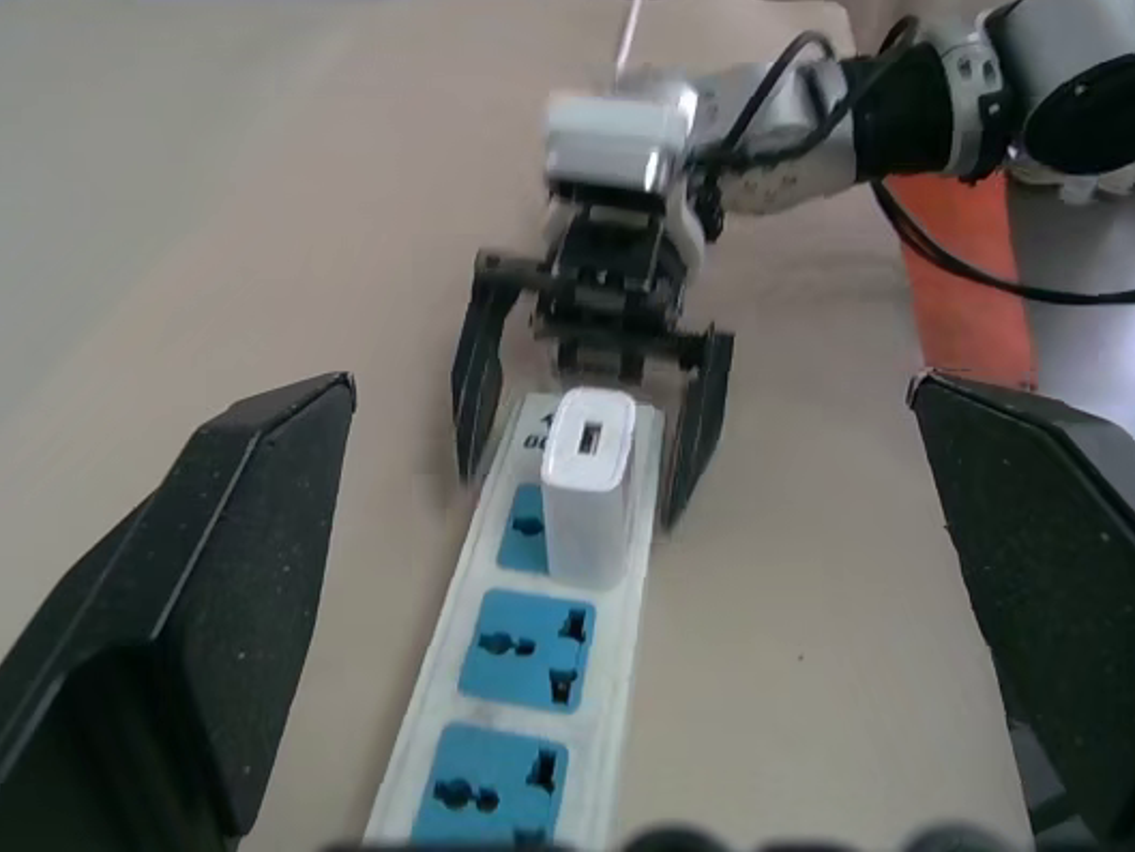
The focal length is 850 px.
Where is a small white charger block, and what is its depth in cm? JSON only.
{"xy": [584, 466], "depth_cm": 25.1}
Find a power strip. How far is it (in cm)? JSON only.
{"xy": [509, 745], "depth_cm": 23.8}
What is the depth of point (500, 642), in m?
0.268
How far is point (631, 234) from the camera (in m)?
0.316
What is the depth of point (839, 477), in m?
0.322
